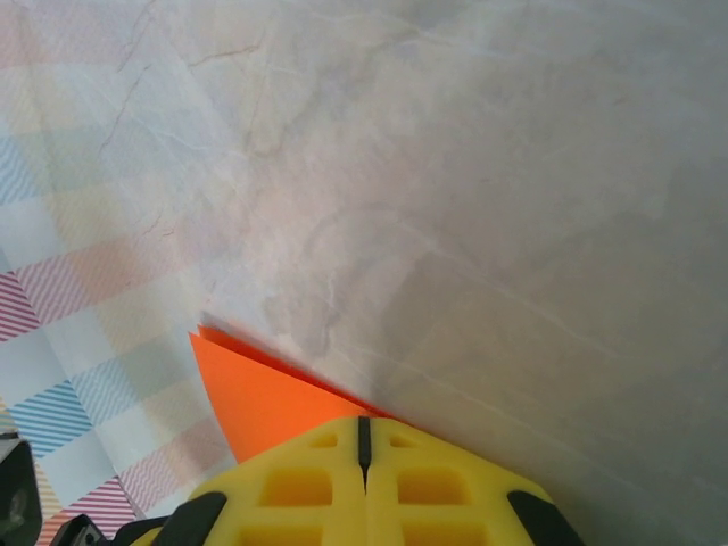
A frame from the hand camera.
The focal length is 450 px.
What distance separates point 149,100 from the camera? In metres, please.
0.112 m
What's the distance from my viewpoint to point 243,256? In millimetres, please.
109 mm
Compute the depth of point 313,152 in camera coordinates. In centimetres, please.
7.6 cm
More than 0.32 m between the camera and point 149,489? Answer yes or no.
Yes
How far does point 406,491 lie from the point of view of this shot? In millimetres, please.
70 mm
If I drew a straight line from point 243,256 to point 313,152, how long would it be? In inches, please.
1.6 in
